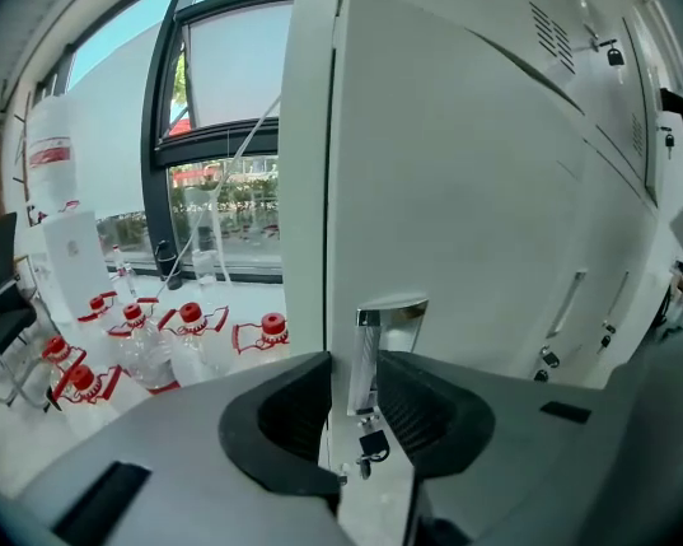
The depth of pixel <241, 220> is 1006 millimetres.
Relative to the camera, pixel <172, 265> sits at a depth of 909 millimetres.
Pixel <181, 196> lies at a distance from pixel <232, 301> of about 753 millimetres.
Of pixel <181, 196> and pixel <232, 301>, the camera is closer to pixel <232, 301>.
